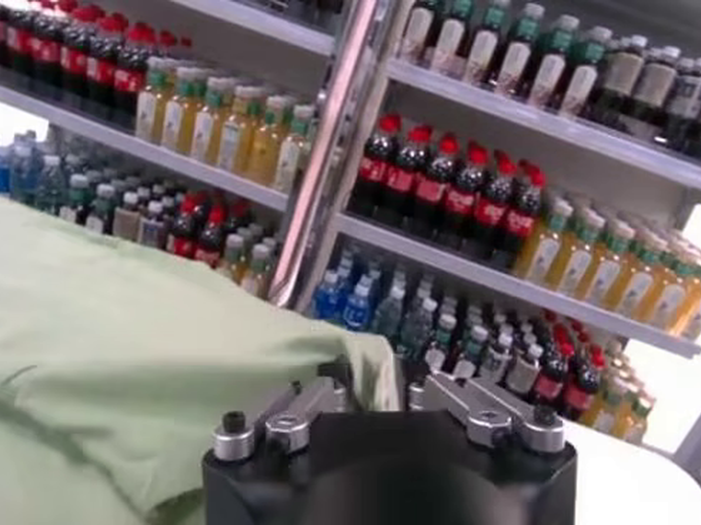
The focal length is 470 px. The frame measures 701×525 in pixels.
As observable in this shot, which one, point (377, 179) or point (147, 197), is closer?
point (377, 179)

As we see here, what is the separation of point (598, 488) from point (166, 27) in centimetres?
153.9

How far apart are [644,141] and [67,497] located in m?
1.145

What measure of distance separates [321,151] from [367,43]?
222 millimetres

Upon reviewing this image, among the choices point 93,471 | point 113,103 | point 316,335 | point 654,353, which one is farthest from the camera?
point 654,353

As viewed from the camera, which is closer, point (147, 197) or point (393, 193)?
point (393, 193)

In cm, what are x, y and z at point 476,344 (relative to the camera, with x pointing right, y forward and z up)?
(29.8, 111.0, -19.4)

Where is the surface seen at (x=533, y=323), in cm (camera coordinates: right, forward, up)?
(49.2, 125.5, -16.3)

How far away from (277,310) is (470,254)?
783mm

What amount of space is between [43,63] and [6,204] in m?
0.952

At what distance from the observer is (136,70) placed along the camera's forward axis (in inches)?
43.86

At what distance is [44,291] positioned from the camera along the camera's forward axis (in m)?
0.311

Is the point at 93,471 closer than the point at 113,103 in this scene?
Yes

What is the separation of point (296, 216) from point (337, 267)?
241 mm

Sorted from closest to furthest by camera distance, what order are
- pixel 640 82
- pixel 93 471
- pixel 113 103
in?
pixel 93 471, pixel 640 82, pixel 113 103

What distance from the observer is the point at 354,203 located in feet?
3.656

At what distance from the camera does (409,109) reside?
4.279 feet

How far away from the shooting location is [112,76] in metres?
1.124

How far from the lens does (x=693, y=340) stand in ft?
3.423

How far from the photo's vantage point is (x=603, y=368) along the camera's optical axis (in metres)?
1.141

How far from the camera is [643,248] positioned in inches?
39.90

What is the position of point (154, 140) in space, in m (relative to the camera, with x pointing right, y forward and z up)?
(-0.466, 1.142, 0.291)

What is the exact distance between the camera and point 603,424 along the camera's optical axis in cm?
109.7
